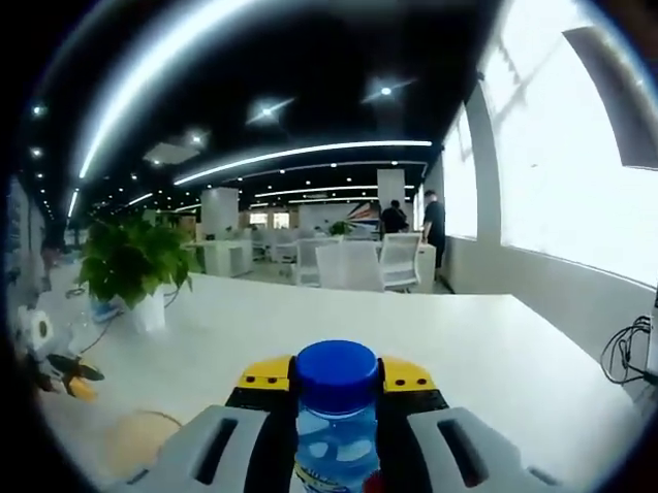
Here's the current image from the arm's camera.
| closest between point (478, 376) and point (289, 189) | point (478, 376) |
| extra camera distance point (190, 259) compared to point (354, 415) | 42.4 centimeters |
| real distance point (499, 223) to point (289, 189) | 438.7 centimeters |
